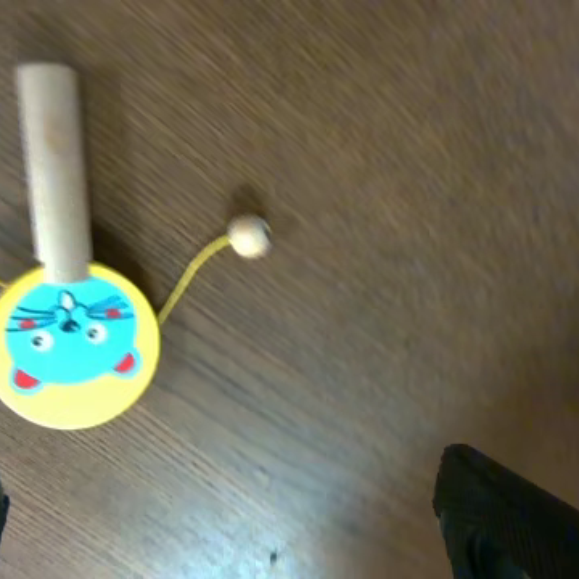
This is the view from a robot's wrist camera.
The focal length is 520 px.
Q1. what move, relative to the hand itself, reaches the yellow ball
Reply in plain English.
A1. It needs 0.7 centimeters right, 1.9 centimeters up and 8.0 centimeters forward.

